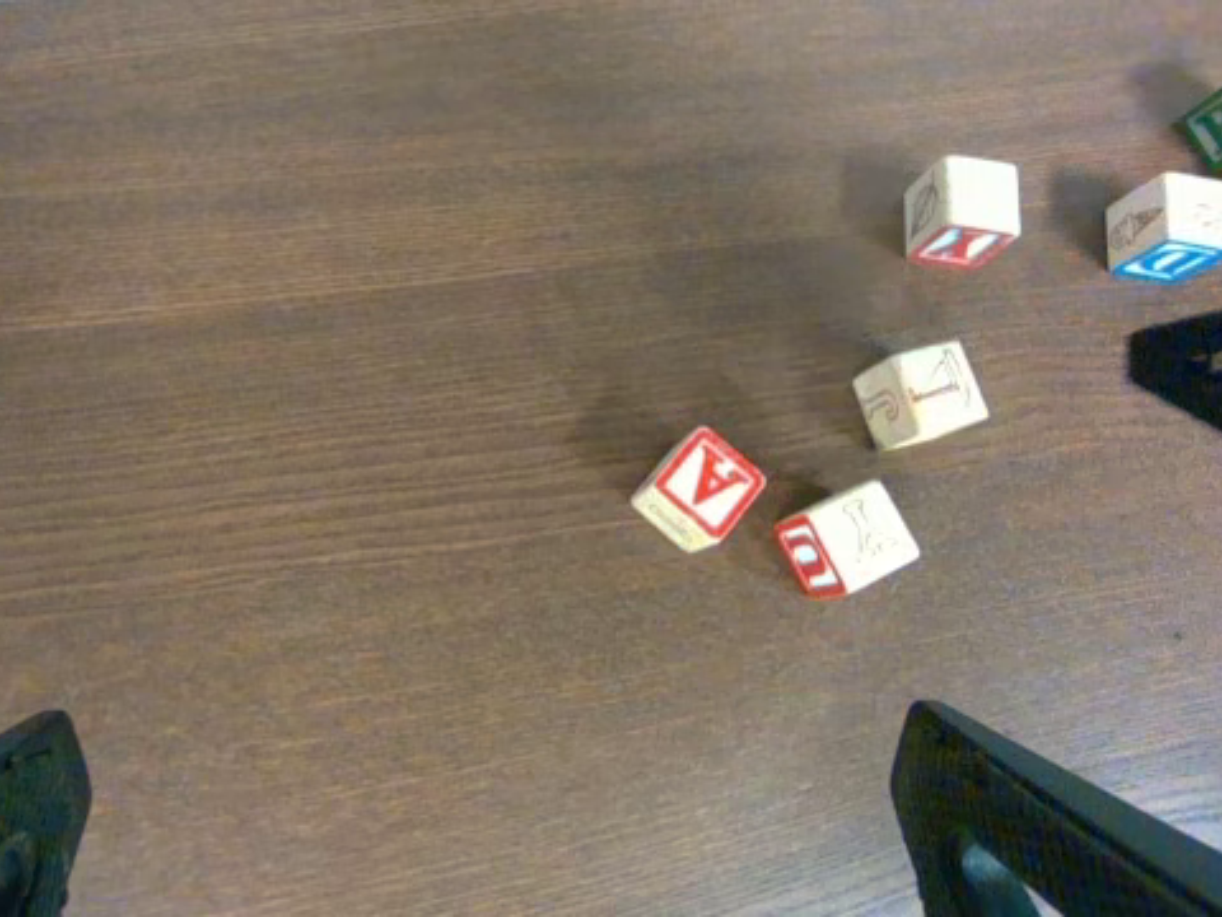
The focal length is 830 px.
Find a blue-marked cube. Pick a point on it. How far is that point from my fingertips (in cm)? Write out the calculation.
Where the fingertips would meet: pixel (487, 753), depth ≈ 9.5 cm
Blue-marked cube: pixel (1169, 225), depth ≈ 32.4 cm
Forward = object depth - fingertip depth = 32.4 - 9.5 = 22.9 cm
Right of the fingertips ≈ 26.8 cm
Down from the fingertips ≈ -12.7 cm
Distance = √(forward² + right² + down²) = √(22.9² + 26.8² + (-12.7)²) = 37.5 cm
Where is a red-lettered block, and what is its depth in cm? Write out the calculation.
Pixel: (693, 497)
Edge pixels: (665, 532), (735, 450)
Span in the image = √((735 - 665)² + (532 - 450)²) = 108 px
True span ≈ 3.7 cm
Depth = focal length · true span / span in the image = 830 · 3.7 / 108 = 28.4 cm
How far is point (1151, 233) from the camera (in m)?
0.33
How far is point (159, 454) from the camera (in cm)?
29.7
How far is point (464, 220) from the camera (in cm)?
33.1
